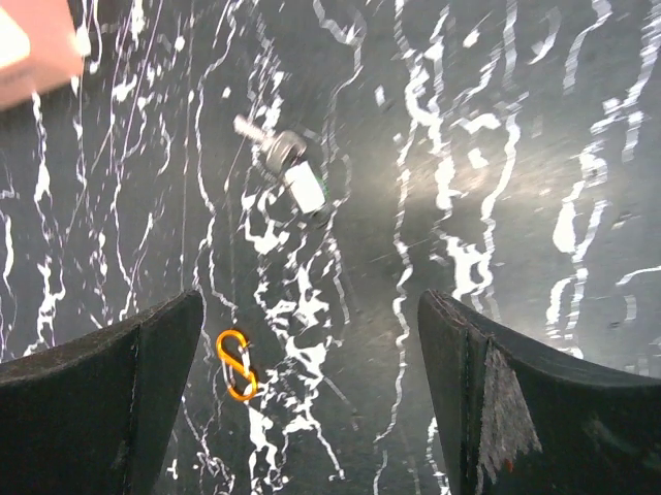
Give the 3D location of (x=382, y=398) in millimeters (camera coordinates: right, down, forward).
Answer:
(34, 96, 265)

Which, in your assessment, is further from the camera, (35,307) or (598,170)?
(35,307)

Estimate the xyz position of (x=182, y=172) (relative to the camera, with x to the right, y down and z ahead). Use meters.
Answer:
(-0.104, -0.055, 0.283)

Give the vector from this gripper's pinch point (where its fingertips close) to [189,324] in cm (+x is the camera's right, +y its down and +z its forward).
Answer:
(-3.9, 0.7, -1.6)

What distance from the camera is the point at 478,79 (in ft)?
0.759

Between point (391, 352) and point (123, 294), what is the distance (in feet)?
0.668

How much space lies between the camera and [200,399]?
0.298 metres

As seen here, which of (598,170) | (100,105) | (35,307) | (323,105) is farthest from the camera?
(35,307)

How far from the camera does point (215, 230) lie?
281 mm

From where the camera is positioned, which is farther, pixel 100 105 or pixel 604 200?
pixel 100 105

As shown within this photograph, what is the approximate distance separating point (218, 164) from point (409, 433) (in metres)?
0.219

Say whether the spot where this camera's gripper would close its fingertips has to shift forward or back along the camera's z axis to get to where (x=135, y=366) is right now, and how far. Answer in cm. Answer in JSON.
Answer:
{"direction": "back", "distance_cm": 5.4}

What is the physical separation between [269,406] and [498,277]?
0.581ft

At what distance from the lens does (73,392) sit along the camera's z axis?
0.234 feet

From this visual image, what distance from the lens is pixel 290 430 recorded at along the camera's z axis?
284mm

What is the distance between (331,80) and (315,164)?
52mm

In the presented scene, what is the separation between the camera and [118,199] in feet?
0.977

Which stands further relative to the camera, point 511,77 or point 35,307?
point 35,307

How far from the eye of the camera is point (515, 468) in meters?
0.077

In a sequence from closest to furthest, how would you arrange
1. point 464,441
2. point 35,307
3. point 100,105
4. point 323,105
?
1. point 464,441
2. point 323,105
3. point 100,105
4. point 35,307

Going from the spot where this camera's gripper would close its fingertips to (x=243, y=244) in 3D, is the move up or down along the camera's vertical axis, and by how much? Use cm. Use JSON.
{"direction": "up", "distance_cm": 2.1}

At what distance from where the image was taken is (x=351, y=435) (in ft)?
0.895

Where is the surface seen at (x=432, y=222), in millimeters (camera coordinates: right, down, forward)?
(61, -18, 246)

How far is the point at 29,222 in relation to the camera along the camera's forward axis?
1.049 ft

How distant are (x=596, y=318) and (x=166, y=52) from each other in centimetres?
32.0

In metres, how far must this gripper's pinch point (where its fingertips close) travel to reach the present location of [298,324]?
0.129

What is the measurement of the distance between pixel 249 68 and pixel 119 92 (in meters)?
0.102
